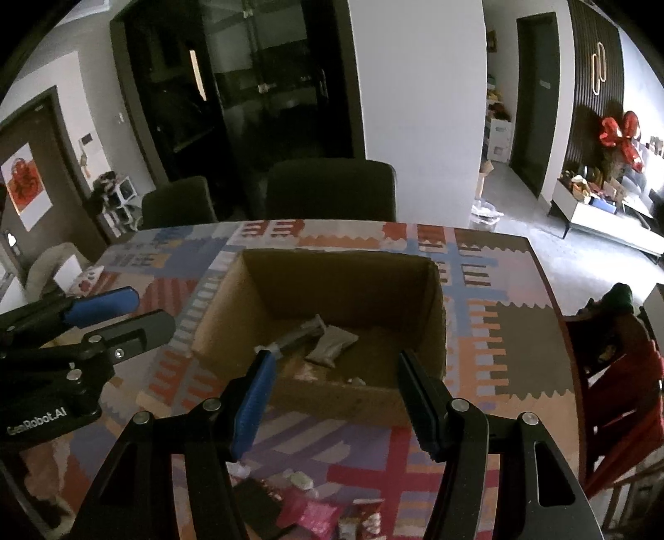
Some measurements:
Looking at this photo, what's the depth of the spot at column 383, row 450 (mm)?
264 mm

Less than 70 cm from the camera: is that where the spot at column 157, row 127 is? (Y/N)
N

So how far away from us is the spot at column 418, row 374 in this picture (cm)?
9.2 cm

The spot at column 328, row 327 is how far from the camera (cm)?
37.1 cm

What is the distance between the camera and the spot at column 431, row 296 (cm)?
25.6 cm

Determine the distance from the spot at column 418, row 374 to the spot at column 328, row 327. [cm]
28.3 cm

